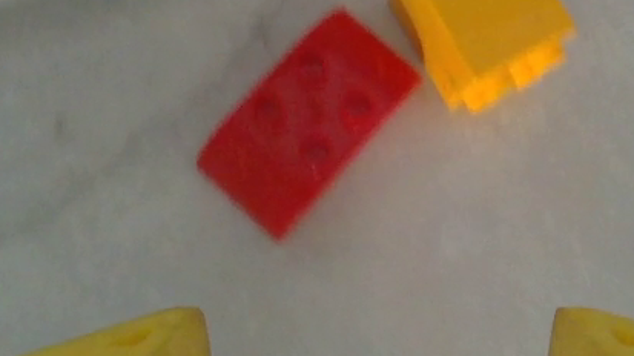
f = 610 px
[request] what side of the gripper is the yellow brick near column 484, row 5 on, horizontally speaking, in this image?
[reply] Right.
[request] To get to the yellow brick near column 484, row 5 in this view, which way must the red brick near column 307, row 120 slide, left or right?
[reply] Right.
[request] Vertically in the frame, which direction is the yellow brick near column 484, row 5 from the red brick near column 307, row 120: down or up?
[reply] Up.
